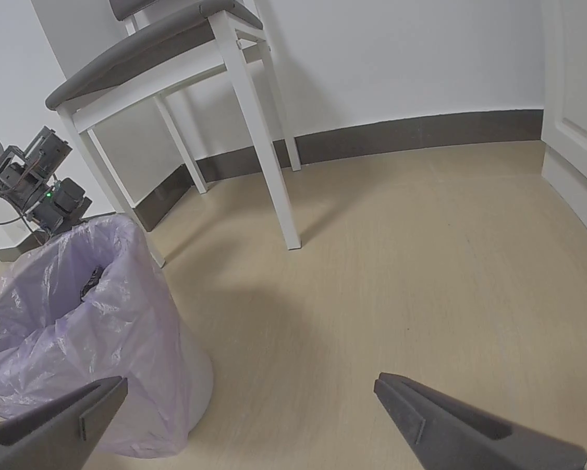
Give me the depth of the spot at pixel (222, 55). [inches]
About 12.8 in.

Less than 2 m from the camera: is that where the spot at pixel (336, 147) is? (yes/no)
yes

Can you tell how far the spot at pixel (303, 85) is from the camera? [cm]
Approximately 70.4 cm.

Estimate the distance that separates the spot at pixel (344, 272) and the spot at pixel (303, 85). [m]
Close to 0.539 m.

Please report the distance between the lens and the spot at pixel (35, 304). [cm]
It's 23.1 cm away.

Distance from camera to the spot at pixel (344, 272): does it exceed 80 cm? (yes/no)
no

